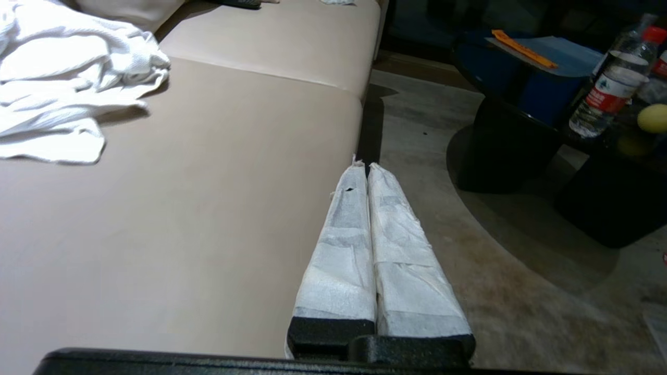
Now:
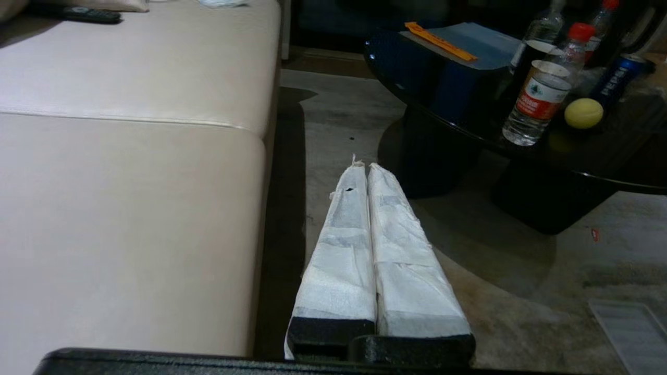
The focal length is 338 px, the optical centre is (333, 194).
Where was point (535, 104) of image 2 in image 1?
[602, 97]
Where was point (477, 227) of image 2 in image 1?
[535, 227]
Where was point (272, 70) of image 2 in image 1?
[371, 53]
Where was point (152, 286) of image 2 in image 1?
[288, 164]
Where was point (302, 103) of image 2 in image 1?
[383, 98]
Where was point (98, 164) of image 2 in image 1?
[250, 94]
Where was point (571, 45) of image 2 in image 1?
[643, 46]
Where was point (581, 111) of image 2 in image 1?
[655, 115]
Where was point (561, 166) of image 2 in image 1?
[621, 157]
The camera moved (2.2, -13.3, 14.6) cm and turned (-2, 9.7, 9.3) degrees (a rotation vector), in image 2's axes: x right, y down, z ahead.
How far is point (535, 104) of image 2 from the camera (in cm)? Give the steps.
In image 1: (602, 97)
Lens distortion: small
With the camera's turn undone = (602, 97) rotated by (2, -9.7, -9.3) degrees = (504, 61)
Disparity in y = 61 − 104 = -43 px
Pixels from centre = 61 − 194 = -133 px
Depth = (focal length × move down − pixels from centre × move ahead) ÷ disparity = (338 × (-13.3) − (-133) × 14.6) ÷ (-43) = (-4495.4 − (-1941.8)) ÷ (-43) = -2553.6 ÷ (-43) = 59.4 cm
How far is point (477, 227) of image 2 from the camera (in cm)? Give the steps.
In image 1: (535, 227)
Lens distortion: small
With the camera's turn undone = (535, 227) rotated by (2, -9.7, -9.3) degrees = (465, 187)
Disparity in y = 187 − 227 = -40 px
Pixels from centre = 187 − 194 = -7 px
Depth = (focal length × move down − pixels from centre × move ahead) ÷ disparity = (338 × (-13.3) − (-7) × 14.6) ÷ (-40) = (-4495.4 − (-102.2)) ÷ (-40) = -4393.2 ÷ (-40) = 109.8 cm
